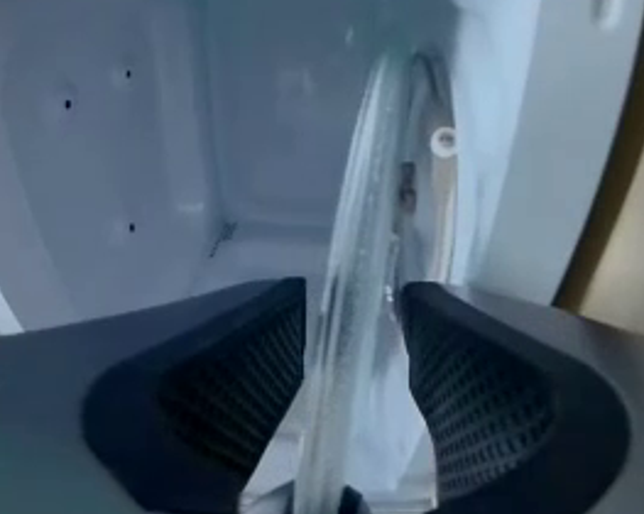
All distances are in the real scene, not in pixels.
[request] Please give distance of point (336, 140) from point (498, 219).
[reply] 11.1 inches or so.
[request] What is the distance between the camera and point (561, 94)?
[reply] Looks like 2.7 inches.
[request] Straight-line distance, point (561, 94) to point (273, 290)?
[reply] About 3.6 inches.
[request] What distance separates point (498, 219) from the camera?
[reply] About 3.6 inches from the camera.
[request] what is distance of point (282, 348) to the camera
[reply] Maybe 4.7 inches.
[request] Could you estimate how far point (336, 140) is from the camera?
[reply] Approximately 13.8 inches.
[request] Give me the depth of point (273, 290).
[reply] It's 4.4 inches away.
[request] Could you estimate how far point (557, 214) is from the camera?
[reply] About 3.6 inches from the camera.
